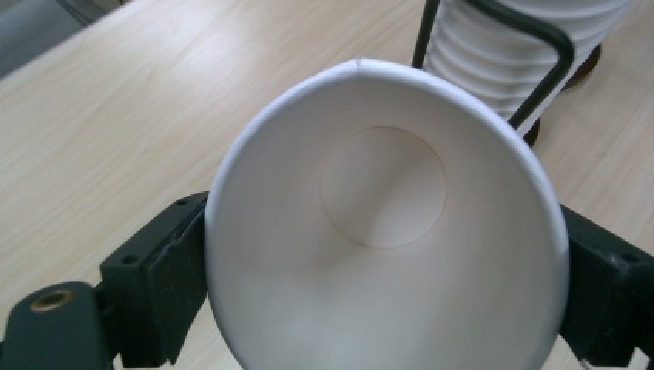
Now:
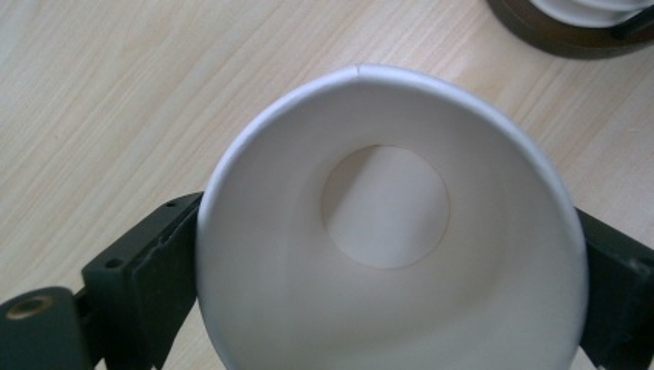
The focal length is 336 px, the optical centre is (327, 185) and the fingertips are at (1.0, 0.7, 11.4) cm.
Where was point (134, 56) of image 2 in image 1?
[151, 156]
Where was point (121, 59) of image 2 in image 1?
[140, 157]
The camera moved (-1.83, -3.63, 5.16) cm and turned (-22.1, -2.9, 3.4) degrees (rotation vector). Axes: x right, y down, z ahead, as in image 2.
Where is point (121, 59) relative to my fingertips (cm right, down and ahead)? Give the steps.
In image 1: (140, 157)
Lens distortion: small, but the shift is too small to rely on once the turn is undone
Estimated depth ≈ 19.1 cm
Right of the camera ≈ -11.9 cm
Down from the camera ≈ -7.3 cm
From the fingertips = (right, down, depth) − fingertips = (-11.9, -7.3, 19.1) − (1.0, 0.7, 11.4) = (-12.9, -8.0, 7.7) cm
Between the fingers? no
